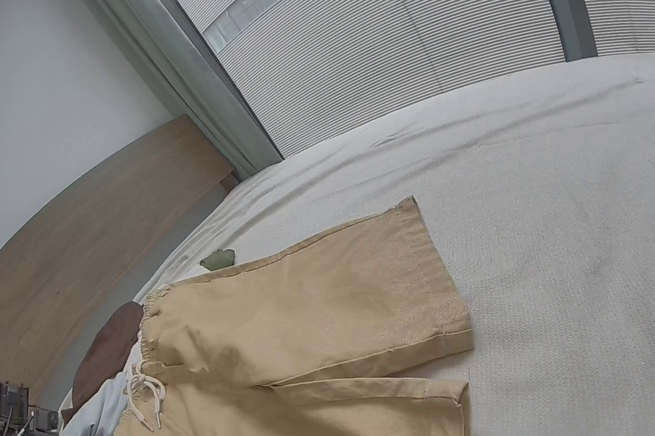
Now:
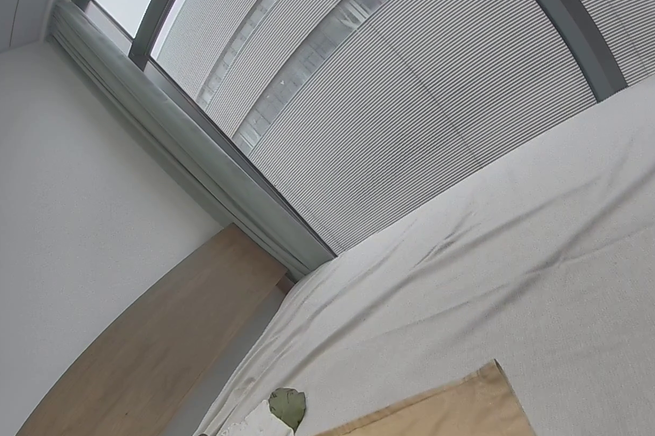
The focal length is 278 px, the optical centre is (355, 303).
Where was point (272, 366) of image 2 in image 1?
[206, 244]
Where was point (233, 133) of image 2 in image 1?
[202, 30]
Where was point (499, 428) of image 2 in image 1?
[399, 237]
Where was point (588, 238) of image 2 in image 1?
[506, 133]
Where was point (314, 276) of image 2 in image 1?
[260, 175]
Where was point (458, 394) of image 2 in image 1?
[370, 223]
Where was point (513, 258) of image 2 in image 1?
[440, 144]
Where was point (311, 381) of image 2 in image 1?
[242, 242]
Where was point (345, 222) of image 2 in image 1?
[299, 131]
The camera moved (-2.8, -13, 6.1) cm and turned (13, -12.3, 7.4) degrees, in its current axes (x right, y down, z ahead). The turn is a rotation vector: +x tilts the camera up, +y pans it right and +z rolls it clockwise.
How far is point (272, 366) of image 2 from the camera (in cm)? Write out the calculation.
In image 1: (206, 244)
Lens distortion: too large to triangulate
Estimated depth ≈ 78.4 cm
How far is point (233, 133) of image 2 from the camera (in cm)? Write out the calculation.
In image 1: (202, 30)
Lens distortion: too large to triangulate
Estimated depth ≈ 115.9 cm
